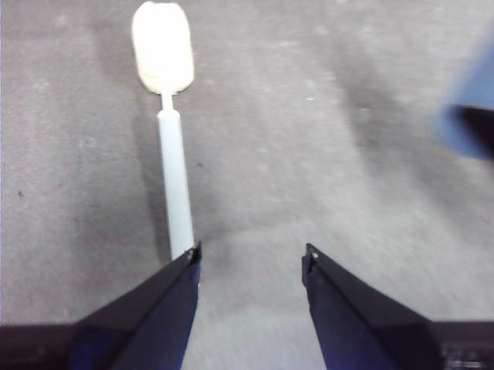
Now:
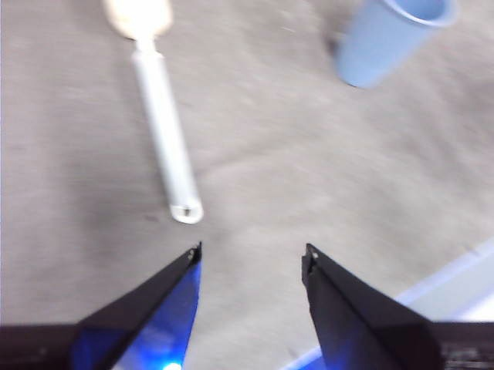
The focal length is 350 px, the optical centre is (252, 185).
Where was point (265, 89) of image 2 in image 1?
[281, 156]
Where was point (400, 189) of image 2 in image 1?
[409, 277]
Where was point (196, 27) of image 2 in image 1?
[220, 88]
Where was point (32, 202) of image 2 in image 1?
[26, 254]
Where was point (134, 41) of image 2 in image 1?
[158, 96]
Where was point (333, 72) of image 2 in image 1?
[351, 145]
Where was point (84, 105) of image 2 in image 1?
[97, 156]
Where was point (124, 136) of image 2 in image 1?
[133, 192]
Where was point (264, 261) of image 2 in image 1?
[258, 346]
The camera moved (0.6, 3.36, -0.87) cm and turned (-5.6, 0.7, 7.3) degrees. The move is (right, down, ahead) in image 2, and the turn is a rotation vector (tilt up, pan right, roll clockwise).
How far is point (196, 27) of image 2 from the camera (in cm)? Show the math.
Same point in image 1: (220, 88)
Lens distortion: small
With the camera's turn undone = (220, 88) rotated by (5.6, -0.7, -7.3) degrees = (200, 55)
Shift in y = 55 - 27 = 28 px
Pixels from centre = 55 - 185 = -130 px
Depth = (focal length * move down - pixels from centre * move ahead) / shift = (350 * 3.36 - (-130) * (-0.87)) / 28 = (1176 - 113.1) / 28 = 1062.9 / 28 = 38.0 cm
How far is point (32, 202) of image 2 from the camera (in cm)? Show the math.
Same point in image 1: (26, 254)
Lens distortion: small
With the camera's turn undone = (26, 254) rotated by (5.6, -0.7, -7.3) degrees = (32, 247)
Shift in y = 247 - 202 = 45 px
Pixels from centre = 247 - 185 = 62 px
Depth = (focal length * move down - pixels from centre * move ahead) / shift = (350 * 3.36 - 62 * (-0.87)) / 45 = (1176 - (-53.94)) / 45 = 1229.94 / 45 = 27.3 cm
